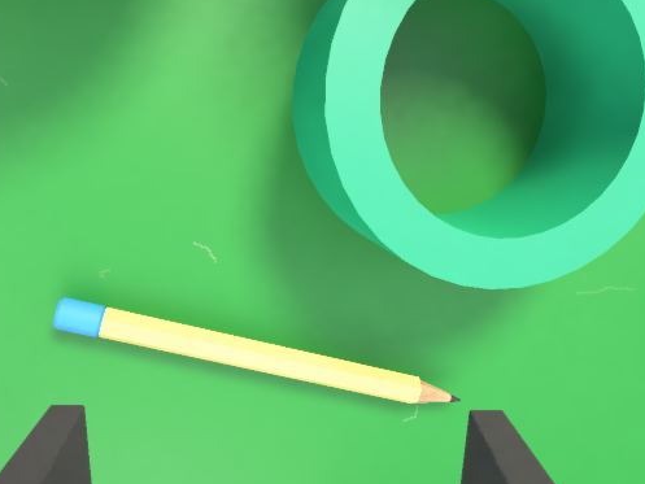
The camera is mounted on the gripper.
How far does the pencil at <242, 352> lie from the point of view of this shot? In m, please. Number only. 0.204
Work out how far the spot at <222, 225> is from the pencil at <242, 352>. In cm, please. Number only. 4.3
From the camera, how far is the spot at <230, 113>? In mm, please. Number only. 198
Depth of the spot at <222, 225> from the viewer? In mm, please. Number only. 204
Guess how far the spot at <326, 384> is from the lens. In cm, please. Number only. 21.6
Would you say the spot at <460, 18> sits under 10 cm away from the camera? nope
